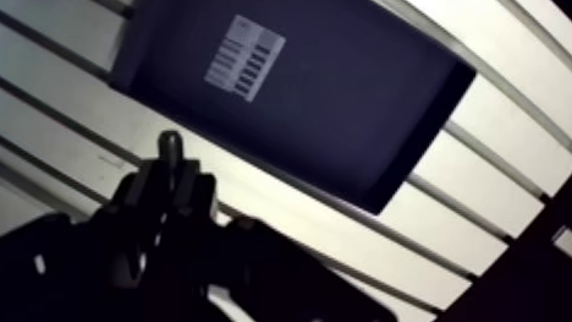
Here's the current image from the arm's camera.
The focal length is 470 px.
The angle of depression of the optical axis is 62 degrees.
